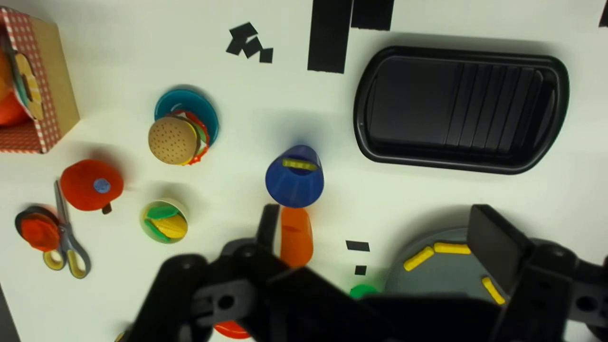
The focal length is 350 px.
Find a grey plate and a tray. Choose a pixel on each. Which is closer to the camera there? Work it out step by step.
Grey plate: at (434, 278), depth ≈ 57.3 cm
Tray: at (413, 105), depth ≈ 47.5 cm
Comparison: 47.5 < 57.3
Answer: tray
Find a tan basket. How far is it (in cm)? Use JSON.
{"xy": [56, 85], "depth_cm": 49.6}
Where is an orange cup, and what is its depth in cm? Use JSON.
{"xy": [298, 239], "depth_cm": 52.3}
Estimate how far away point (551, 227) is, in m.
0.522
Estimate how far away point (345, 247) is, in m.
0.578
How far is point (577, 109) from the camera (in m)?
0.455
